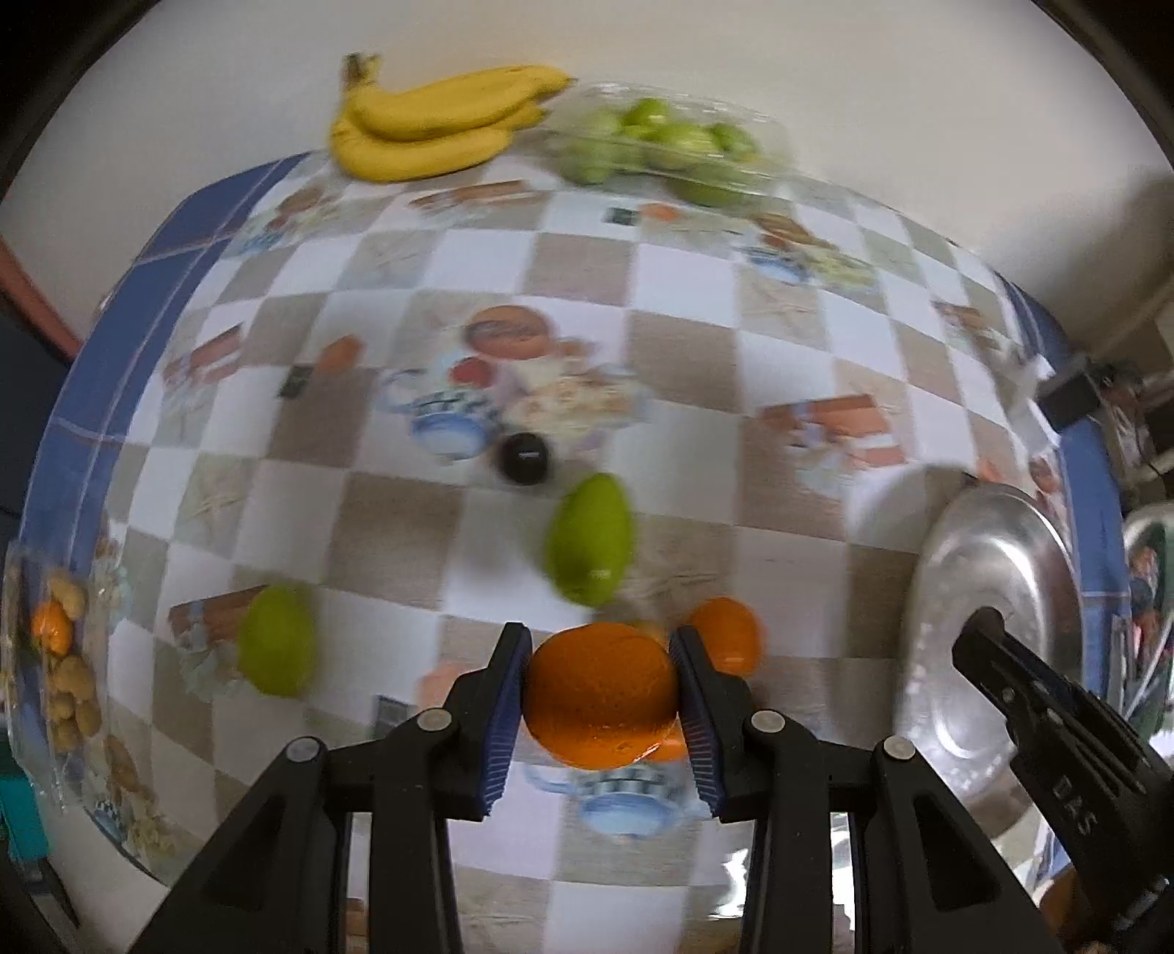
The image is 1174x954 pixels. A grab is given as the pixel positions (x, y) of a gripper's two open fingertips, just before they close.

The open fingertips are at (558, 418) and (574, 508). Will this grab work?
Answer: No

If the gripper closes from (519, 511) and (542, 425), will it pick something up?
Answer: Yes

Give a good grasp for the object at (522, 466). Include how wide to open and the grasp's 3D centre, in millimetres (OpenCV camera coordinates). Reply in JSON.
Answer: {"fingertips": [[481, 469], [573, 463]], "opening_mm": 44, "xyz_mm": [-32, -24, 212]}

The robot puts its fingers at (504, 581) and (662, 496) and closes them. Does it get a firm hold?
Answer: Yes

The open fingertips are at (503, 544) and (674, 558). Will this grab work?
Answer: Yes

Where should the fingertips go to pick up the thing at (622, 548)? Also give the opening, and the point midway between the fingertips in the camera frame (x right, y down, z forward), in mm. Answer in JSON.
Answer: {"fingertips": [[526, 537], [652, 552]], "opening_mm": 57, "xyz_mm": [-2, 13, 201]}

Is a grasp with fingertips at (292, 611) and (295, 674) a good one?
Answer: No

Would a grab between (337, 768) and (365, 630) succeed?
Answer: No

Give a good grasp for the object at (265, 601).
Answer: [[240, 671], [346, 608]]

